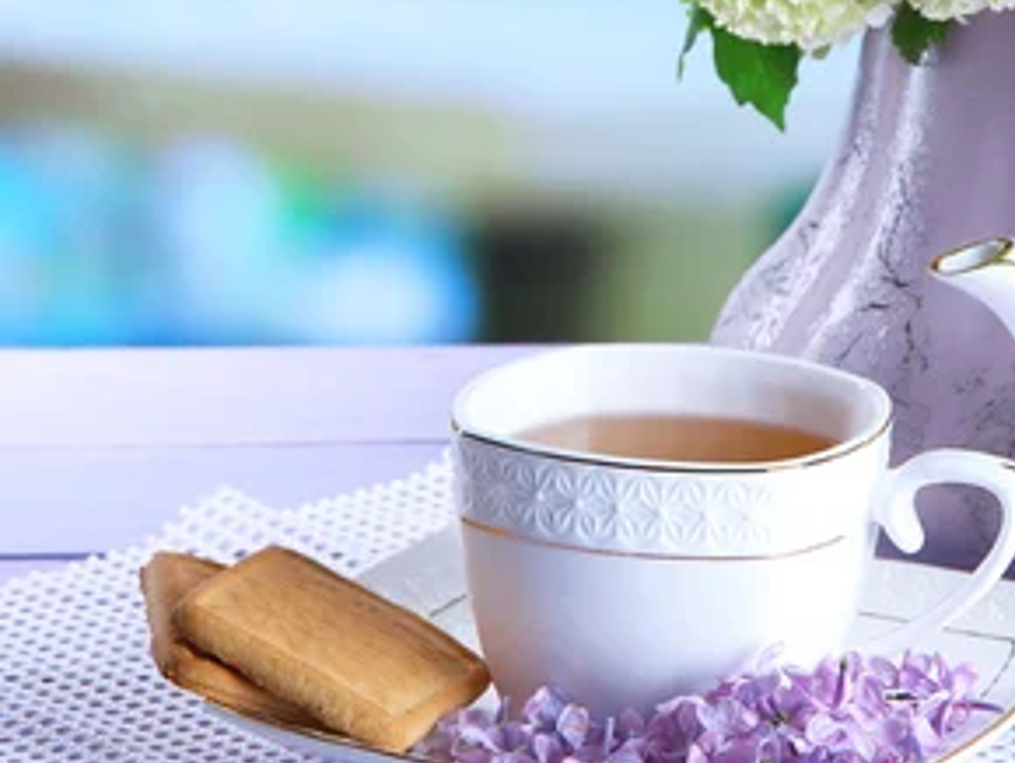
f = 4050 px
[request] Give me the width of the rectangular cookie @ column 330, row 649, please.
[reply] Roughly 1.1 inches.
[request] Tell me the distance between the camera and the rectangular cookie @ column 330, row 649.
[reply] Roughly 30.3 inches.
